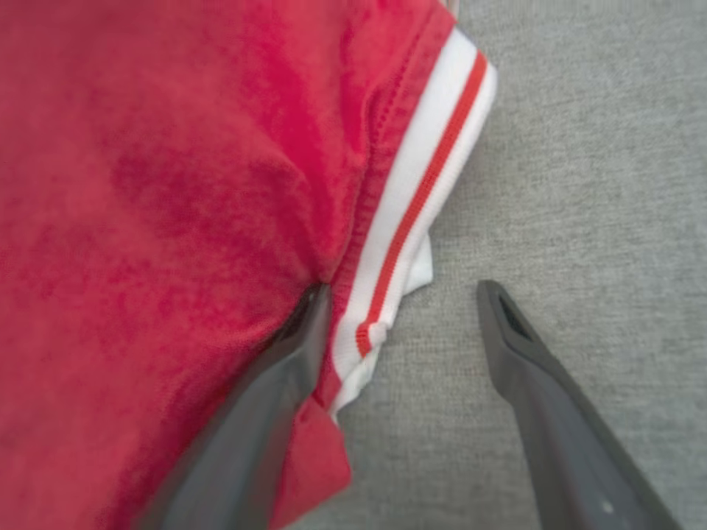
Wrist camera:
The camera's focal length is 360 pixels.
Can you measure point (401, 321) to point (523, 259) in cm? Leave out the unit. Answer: 3.8
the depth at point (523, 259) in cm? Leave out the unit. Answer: 9.4
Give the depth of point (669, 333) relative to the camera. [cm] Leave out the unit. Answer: 7.6
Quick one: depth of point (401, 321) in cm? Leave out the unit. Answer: 10.2
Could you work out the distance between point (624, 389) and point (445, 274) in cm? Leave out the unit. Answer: 5.0
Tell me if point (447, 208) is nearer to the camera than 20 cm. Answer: yes
